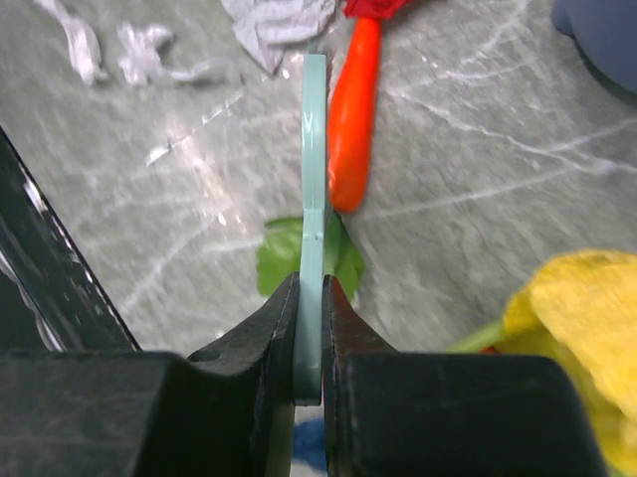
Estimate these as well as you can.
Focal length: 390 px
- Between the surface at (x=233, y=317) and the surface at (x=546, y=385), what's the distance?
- About 34.5 cm
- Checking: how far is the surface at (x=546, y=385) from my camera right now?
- About 3.2 cm
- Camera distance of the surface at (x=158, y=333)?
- About 36.2 cm
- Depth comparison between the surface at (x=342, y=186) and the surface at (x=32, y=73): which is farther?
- The surface at (x=32, y=73)
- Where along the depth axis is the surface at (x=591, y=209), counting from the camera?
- About 32.5 cm
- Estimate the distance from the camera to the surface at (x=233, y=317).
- About 35.5 cm
